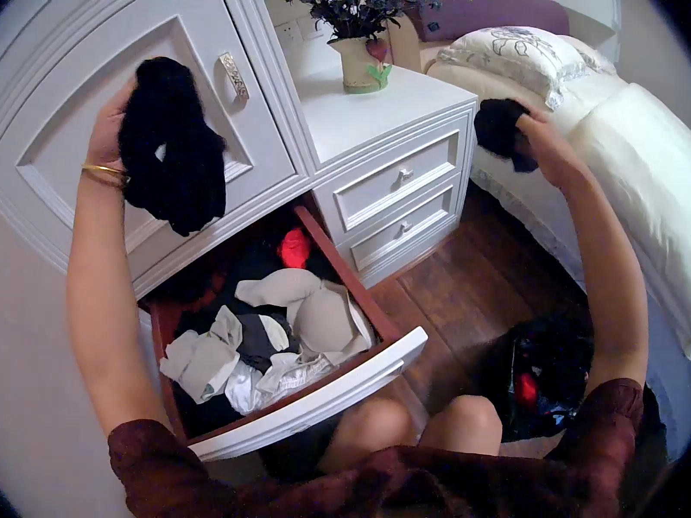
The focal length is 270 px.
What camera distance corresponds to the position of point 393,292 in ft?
2.877

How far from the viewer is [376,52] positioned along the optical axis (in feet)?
1.686

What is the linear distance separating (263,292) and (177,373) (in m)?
0.218

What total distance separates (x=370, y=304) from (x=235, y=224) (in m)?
0.273

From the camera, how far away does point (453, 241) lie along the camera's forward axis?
989 mm

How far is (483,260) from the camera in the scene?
2.937ft

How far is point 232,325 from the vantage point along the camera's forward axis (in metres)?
0.409

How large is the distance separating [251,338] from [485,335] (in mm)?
682

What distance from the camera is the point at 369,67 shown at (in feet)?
1.747

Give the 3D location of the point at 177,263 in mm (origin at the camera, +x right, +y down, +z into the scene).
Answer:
(-307, 10, 418)

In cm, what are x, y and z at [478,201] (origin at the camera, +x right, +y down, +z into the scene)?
(62.2, -26.1, 110.3)

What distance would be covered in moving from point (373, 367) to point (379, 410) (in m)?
0.143

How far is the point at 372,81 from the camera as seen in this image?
0.563 m

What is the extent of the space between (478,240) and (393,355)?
83.1 cm

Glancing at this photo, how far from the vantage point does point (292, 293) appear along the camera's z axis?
452 mm

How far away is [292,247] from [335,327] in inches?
7.62

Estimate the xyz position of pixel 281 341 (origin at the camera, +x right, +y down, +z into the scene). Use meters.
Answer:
(-0.102, 0.134, 0.407)

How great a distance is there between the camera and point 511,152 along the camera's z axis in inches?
12.13
